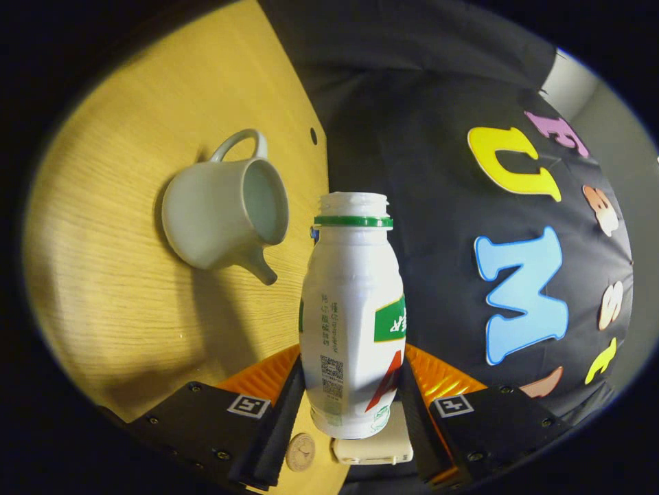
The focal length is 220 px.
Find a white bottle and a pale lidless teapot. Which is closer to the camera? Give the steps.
White bottle: pixel (353, 302), depth ≈ 8.3 cm
Pale lidless teapot: pixel (219, 206), depth ≈ 11.7 cm
Compare the depths: 8.3 < 11.7
Closer to the camera: white bottle
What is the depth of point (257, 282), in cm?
25.4
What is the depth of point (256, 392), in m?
0.07
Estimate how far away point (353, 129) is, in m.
0.60
